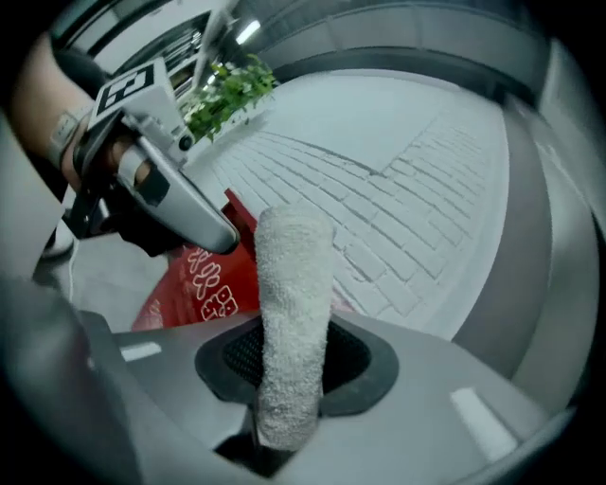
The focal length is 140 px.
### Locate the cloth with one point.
(x=290, y=322)

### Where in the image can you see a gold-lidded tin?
No gold-lidded tin in view, so I can't say.

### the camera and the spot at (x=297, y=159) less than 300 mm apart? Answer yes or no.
No

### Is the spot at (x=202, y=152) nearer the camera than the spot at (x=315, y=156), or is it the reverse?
The spot at (x=315, y=156), I think.

